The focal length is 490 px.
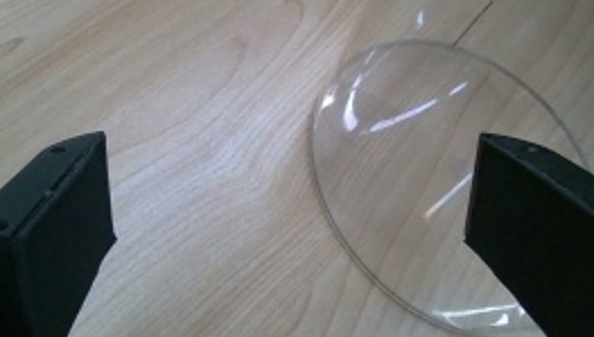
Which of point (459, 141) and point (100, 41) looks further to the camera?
point (459, 141)

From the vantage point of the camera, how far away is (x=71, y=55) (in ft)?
0.630

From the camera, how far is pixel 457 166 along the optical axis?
22.9cm

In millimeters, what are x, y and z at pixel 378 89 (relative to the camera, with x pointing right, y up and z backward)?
(37, 37, -233)

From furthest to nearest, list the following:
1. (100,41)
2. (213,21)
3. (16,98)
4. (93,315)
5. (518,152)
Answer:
(213,21) → (100,41) → (16,98) → (93,315) → (518,152)

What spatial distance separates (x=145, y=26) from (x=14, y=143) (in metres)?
0.076

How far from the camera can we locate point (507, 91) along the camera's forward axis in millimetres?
259

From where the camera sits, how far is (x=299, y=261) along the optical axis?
187 millimetres

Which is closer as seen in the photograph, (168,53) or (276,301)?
(276,301)

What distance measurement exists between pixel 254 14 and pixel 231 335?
14.4 centimetres

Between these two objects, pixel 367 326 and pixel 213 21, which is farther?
pixel 213 21

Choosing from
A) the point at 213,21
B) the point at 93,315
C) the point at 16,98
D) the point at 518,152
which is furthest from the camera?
the point at 213,21

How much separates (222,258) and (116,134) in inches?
2.48

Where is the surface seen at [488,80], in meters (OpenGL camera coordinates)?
(0.097, 0.045, -0.259)

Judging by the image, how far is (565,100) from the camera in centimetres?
26.9

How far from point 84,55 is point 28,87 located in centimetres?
2.6

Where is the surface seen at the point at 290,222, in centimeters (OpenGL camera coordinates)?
(-0.3, -2.1, -19.2)

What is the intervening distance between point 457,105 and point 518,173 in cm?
17.5

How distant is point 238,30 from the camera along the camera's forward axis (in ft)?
0.733

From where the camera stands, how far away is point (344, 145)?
0.703 ft

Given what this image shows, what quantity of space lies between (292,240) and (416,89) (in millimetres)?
102

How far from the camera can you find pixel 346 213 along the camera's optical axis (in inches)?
7.89

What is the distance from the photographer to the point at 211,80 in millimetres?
208
